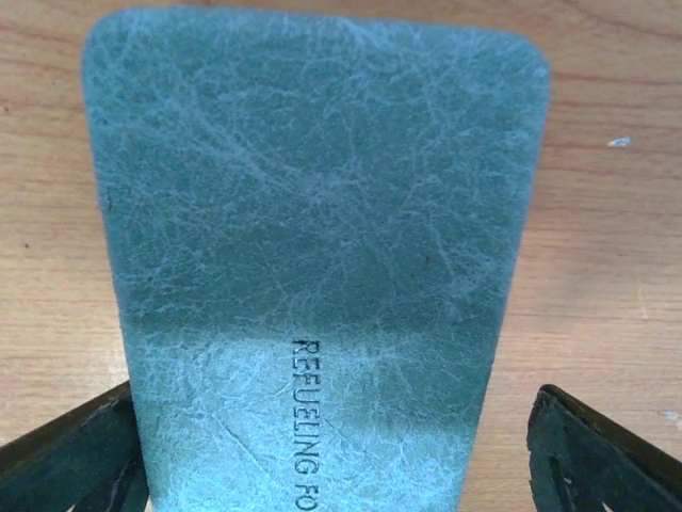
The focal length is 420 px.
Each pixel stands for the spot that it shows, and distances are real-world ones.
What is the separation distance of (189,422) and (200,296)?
2.6 centimetres

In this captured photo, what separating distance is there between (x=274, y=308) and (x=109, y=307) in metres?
0.07

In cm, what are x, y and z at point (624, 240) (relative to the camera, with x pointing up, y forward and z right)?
(0.3, 10.0, 6.9)

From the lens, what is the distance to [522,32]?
0.08 meters

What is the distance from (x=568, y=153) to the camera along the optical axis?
3.62 inches

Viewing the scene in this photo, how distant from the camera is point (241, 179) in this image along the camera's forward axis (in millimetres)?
58

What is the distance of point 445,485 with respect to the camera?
0.268ft

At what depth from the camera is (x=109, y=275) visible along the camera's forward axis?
0.342 feet

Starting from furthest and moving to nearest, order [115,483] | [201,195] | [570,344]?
[570,344]
[115,483]
[201,195]

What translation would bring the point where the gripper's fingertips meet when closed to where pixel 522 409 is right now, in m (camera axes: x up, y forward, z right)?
(-0.012, 0.024, 0.051)

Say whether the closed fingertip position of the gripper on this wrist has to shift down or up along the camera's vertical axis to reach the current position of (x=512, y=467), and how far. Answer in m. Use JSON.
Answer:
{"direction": "down", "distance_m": 0.034}

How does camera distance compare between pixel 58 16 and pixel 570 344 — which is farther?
pixel 570 344

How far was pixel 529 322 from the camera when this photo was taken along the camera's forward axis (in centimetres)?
10.9

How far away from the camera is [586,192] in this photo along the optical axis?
9.5cm

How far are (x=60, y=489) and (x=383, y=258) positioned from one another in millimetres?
58

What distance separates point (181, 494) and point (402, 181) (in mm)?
74

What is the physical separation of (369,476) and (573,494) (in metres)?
0.04

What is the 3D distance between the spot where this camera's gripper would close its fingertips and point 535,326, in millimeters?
53

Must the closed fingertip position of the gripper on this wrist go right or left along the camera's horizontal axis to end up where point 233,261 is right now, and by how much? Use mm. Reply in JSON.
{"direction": "left", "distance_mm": 18}

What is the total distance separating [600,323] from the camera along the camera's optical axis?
109 mm

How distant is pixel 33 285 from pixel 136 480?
58 mm

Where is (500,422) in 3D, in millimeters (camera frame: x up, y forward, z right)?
(-50, 122, 47)

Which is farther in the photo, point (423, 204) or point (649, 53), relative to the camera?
point (649, 53)

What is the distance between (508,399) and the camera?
0.388 feet

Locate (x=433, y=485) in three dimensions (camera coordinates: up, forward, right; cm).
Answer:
(-4.6, 8.2, 1.8)

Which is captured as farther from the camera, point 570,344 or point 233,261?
point 570,344

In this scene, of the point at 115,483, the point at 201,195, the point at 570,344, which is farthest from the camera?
the point at 570,344
